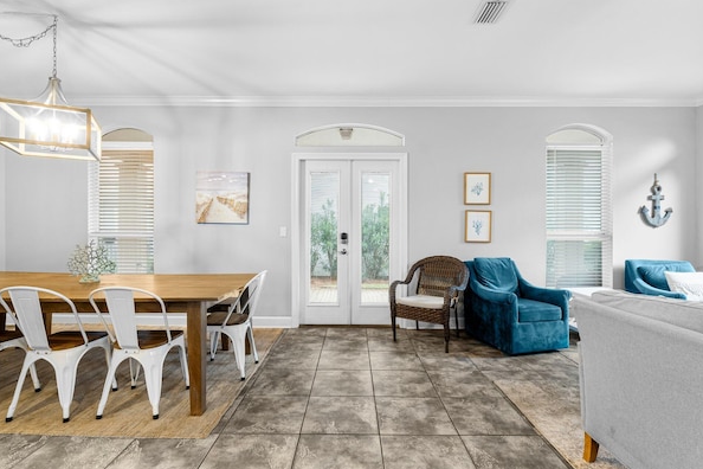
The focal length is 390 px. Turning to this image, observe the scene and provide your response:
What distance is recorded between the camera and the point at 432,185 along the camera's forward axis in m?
4.59

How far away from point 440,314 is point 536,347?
0.92m

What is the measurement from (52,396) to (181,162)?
276 cm

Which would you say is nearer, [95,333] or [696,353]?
[696,353]

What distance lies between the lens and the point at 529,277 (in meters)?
4.59

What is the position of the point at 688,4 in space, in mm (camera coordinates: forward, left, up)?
(2703, -2342, 1602)

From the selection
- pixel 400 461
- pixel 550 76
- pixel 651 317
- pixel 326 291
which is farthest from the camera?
pixel 326 291

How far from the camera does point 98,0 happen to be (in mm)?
2600

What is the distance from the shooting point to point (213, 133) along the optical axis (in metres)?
4.60

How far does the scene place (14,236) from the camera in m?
4.62

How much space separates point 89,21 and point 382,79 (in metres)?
2.55

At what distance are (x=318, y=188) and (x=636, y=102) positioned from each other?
3.89 m

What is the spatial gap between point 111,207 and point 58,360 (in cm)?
290

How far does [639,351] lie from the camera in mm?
1561

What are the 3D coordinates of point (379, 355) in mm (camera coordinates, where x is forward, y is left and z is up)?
(3598, -260, -1133)

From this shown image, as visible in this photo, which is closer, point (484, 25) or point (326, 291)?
point (484, 25)

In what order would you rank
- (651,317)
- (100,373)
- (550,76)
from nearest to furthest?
(651,317) → (100,373) → (550,76)

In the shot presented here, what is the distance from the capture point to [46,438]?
2.13m

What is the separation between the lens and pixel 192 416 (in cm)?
240

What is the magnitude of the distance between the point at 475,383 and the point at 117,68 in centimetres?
428

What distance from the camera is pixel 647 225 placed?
459 centimetres

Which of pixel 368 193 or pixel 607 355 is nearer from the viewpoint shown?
pixel 607 355

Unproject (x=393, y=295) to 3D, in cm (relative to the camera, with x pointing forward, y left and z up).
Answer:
(413, -45, -65)
